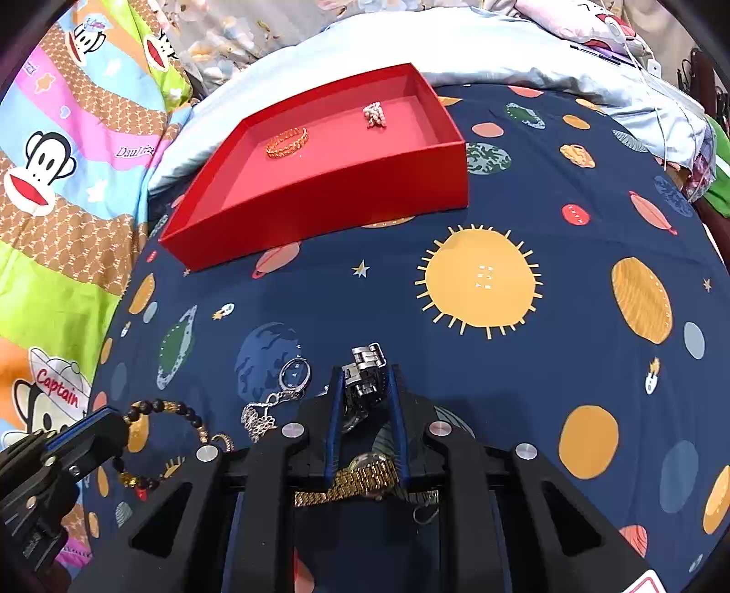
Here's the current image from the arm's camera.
### is the camera less than 20cm away from the spot at pixel (453, 328)
yes

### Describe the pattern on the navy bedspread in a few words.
Cartoon planets, suns, stars and rockets

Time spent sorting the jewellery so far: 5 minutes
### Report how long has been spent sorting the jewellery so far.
So far, 5 minutes have been spent sorting the jewellery.

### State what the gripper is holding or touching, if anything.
A shiny silver item with a metal link band, which looks like a watch, is between the gripper's jaws.

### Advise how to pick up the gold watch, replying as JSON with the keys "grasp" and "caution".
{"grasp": "pinch the metal band gently", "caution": "avoid pressing on or scratching the watch face"}

